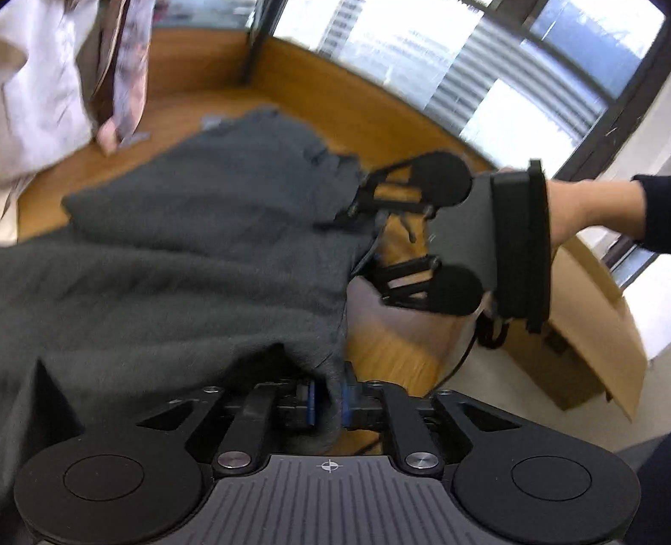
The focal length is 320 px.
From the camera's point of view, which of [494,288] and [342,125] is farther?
[342,125]

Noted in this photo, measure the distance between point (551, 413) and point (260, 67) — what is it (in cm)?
87.3

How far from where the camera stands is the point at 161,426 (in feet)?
0.222

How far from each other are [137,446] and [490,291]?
218 millimetres

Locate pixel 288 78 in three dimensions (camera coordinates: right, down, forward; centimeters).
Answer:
(-8.3, -35.5, 50.7)

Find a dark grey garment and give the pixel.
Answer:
(197,233)

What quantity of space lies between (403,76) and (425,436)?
485 mm

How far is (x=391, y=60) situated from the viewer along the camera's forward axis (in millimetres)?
408

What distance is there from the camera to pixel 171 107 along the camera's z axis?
0.403 meters

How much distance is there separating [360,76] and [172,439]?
0.524 metres

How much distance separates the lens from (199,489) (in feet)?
0.151

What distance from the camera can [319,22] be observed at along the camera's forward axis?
43.1cm

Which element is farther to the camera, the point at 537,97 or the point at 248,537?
the point at 537,97

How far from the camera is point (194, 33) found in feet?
1.212

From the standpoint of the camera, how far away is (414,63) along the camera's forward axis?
39.3 cm

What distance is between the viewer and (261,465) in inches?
2.26

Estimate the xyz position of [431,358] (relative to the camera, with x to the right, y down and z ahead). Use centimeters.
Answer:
(8.8, 7.7, 27.8)

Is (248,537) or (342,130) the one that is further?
(342,130)
